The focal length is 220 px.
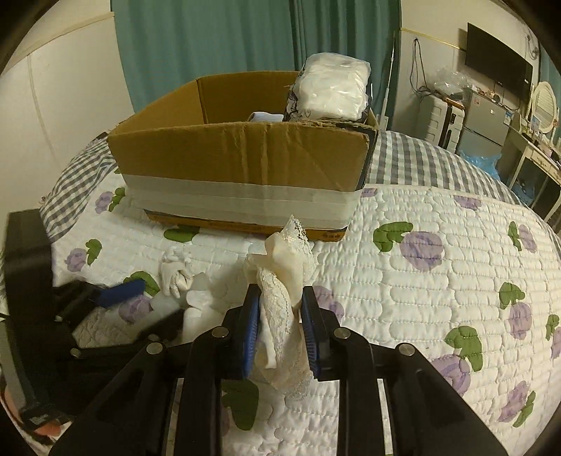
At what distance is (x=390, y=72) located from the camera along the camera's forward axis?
1.214 metres

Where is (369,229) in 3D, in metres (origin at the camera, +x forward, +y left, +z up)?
(0.187, -0.082, 0.005)

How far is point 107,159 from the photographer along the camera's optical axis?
1.002ft

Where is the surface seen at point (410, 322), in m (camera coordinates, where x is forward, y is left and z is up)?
(0.126, -0.094, -0.063)

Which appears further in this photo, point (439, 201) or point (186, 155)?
point (439, 201)

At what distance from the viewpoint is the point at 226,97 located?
248 millimetres

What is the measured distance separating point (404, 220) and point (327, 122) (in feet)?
0.431

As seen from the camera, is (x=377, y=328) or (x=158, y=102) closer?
(x=377, y=328)

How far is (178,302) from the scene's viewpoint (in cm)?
16.8

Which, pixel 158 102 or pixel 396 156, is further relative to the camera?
pixel 396 156

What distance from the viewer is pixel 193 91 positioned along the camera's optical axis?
229mm

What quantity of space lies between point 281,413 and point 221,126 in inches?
7.19

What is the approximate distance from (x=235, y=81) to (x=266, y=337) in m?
0.290

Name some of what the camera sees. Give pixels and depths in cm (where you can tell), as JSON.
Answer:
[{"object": "cream lace cloth", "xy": [284, 263]}, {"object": "grey checked blanket", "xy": [413, 158], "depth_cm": 24.2}, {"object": "flowered quilt", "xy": [438, 288], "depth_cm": 13.7}, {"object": "knotted white sock", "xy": [175, 274], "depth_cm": 17.5}, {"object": "open cardboard box", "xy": [238, 158], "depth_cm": 12.6}]

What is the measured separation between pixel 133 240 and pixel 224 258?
12.6 centimetres

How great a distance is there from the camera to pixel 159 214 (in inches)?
7.57

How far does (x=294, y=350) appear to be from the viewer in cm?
9.9

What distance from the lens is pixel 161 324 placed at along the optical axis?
0.491 ft
